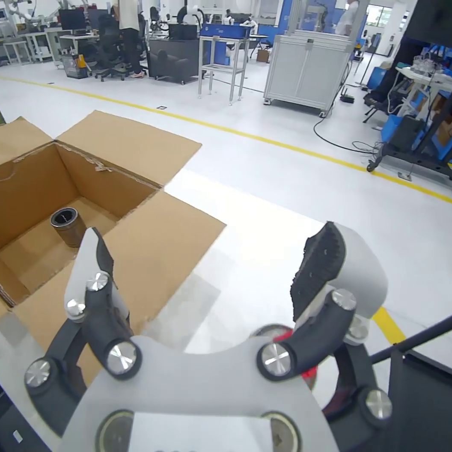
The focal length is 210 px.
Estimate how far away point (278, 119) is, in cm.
266.5
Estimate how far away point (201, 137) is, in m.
2.237
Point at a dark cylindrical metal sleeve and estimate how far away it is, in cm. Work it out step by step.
Pixel: (64, 227)
Edge pixels: (59, 235), (81, 218)
Size in pixels = sqrt((81 - 59)**2 + (235 - 218)**2) = 28 px
Actual size ~ 5.0 cm
Distance = focal length * actual size / size in pixels = 210 * 5.0 / 28 = 37.5 cm
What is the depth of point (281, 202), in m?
1.526
